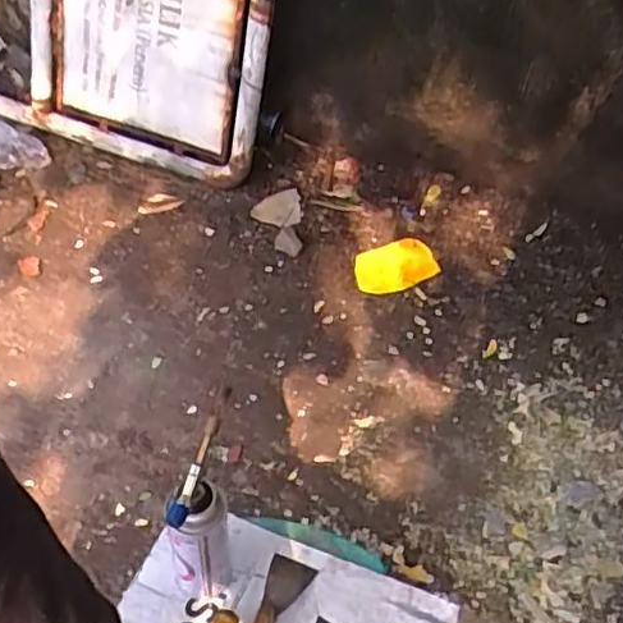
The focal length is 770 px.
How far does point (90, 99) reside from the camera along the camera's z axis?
6.686 feet

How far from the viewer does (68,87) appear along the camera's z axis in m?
2.031

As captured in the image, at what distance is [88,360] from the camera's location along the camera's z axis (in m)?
1.619

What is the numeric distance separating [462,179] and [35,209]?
1.100 m

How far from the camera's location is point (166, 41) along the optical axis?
1891 mm

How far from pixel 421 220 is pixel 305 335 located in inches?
18.08

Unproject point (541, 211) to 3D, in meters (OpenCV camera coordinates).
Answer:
(0.566, -0.245, 1.918)

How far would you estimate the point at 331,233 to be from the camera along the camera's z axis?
188.5 centimetres

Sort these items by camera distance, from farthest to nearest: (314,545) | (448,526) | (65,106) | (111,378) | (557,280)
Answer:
(65,106), (557,280), (111,378), (448,526), (314,545)

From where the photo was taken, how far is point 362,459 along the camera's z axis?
4.873ft

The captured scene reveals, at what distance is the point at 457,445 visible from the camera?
1524mm

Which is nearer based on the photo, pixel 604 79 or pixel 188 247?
pixel 604 79

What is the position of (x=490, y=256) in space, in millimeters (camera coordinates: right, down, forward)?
(428, -131, 1858)

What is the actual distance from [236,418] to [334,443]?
20.4 cm

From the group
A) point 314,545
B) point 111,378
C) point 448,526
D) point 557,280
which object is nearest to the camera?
point 314,545

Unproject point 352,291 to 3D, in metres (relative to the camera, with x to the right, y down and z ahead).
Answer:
(0.094, -0.047, 1.776)

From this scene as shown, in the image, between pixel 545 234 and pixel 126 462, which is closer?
pixel 126 462

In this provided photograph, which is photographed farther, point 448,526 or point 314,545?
point 448,526

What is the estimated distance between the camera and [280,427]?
152.7 centimetres

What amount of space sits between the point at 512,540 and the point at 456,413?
28.7 cm

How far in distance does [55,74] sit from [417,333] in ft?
3.959

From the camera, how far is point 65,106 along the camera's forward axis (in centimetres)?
202.9

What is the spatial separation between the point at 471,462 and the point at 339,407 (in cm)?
27.9
